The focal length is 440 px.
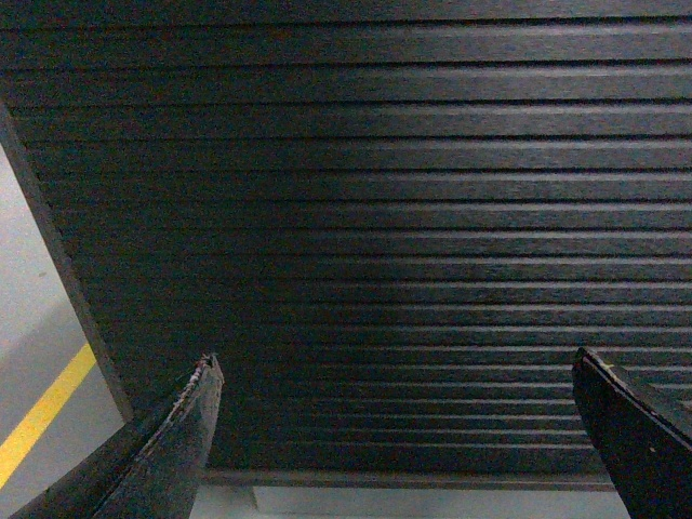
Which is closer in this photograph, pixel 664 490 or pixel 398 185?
pixel 664 490

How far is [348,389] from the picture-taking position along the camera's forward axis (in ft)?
1.383

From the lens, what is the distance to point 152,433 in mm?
74

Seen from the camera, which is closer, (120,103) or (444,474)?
(120,103)

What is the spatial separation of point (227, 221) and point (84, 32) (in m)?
0.147

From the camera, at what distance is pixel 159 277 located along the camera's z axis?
0.364 metres

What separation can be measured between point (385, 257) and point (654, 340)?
0.249 meters

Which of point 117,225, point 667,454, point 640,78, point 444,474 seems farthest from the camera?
point 444,474

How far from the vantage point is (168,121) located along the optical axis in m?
0.299

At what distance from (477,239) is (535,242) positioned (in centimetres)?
4.6

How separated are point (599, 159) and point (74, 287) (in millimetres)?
429

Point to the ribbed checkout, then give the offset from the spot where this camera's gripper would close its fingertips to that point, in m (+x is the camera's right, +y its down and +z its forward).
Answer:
(368, 216), offset (0.001, -0.062, 0.227)

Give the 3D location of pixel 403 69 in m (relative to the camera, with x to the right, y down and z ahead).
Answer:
(0.031, -0.126, 0.274)

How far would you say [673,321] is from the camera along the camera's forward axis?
36.4 centimetres

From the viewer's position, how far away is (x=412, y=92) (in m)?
0.282

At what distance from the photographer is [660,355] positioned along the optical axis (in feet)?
1.257

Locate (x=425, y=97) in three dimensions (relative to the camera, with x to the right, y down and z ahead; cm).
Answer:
(4.6, -11.2, 28.4)

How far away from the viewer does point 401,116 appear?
29.0cm
